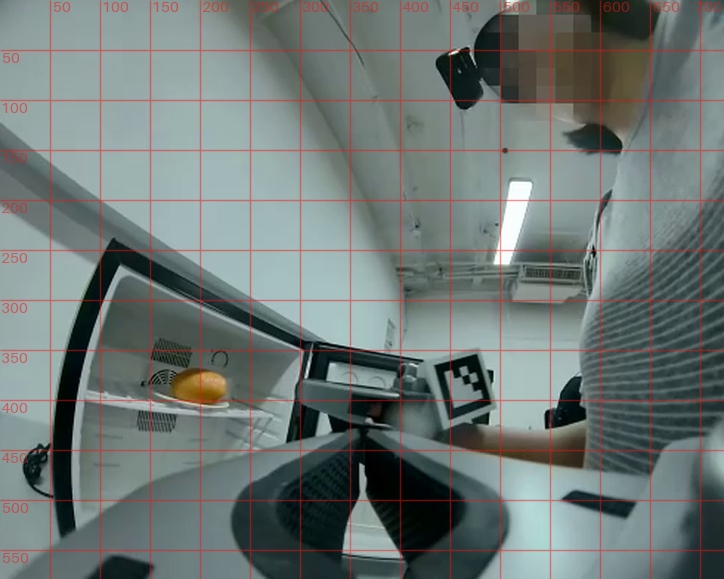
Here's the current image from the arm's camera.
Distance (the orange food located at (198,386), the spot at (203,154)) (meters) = 1.067
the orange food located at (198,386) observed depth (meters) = 0.289
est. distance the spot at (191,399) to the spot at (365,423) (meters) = 0.310
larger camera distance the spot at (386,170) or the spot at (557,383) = spot at (557,383)
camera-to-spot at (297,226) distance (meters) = 1.451
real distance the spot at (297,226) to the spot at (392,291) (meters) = 2.108
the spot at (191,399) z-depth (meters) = 0.281
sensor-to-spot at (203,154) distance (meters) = 0.838
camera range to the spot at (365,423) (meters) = 0.168
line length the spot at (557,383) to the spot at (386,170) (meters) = 3.907
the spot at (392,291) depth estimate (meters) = 3.314
